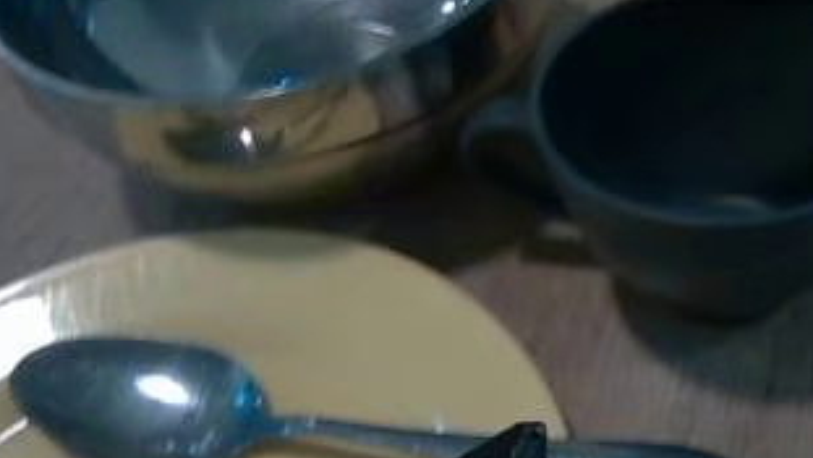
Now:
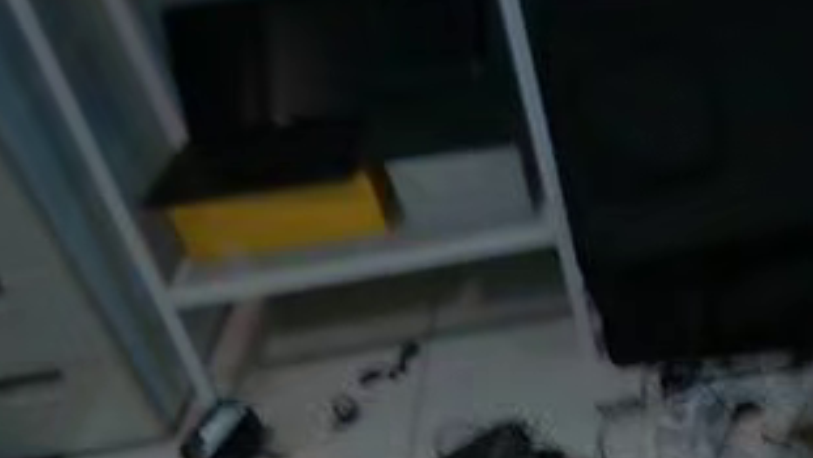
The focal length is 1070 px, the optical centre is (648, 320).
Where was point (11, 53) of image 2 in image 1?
out of view
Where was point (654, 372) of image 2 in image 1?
out of view
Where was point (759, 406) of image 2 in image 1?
out of view
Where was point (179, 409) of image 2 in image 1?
out of view
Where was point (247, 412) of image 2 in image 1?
out of view
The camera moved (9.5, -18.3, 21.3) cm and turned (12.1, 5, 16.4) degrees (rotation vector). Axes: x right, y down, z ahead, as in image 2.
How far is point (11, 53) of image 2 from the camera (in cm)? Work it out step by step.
Same point in image 1: out of view, so can't triangulate
Depth by eye ≈ 113.1 cm
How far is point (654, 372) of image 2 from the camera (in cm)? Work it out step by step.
Same point in image 1: out of view, so can't triangulate
Depth by eye ≈ 131.7 cm
